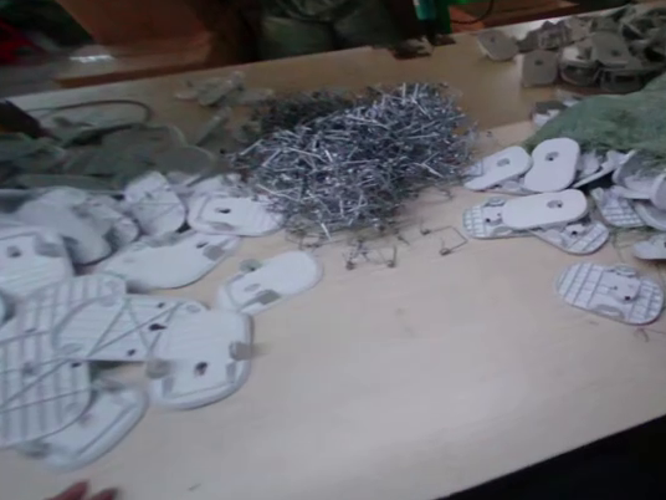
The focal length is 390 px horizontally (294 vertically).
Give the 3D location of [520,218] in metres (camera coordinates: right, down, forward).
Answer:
(0.243, -0.050, 0.483)

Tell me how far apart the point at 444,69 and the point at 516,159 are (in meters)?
0.506

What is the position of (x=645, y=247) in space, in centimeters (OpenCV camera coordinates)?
(37.0, 0.6, 39.3)

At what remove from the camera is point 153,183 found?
70.1 cm

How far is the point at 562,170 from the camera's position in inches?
18.99

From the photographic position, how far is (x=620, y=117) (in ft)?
1.478

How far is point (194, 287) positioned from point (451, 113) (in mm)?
455

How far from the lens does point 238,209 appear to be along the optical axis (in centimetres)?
65.2

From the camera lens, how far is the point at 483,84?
0.783 m

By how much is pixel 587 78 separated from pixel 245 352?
0.866m

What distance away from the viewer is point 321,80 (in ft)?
3.105

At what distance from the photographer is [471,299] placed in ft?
1.486

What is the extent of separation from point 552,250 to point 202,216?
19.48 inches

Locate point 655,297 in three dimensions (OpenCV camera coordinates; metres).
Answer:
(0.353, 0.081, 0.369)

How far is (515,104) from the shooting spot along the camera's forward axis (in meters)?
0.700

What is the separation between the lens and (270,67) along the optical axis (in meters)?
1.053
